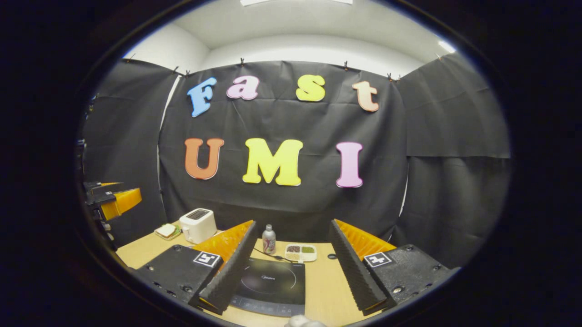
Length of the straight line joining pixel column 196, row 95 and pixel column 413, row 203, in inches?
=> 71.0 inches
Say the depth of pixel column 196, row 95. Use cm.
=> 88.3 centimeters
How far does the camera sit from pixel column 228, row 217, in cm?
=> 83.5 centimeters
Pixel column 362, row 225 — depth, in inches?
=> 31.2 inches
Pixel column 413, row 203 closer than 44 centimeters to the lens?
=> nope
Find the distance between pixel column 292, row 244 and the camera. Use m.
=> 0.717 meters
